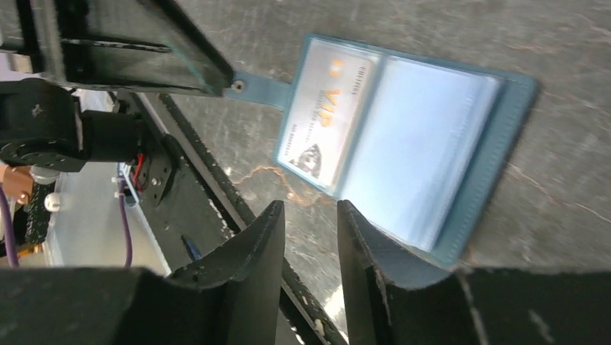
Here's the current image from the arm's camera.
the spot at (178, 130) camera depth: 398 mm.
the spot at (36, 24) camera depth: 165 mm.
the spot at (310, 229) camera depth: 258 mm.
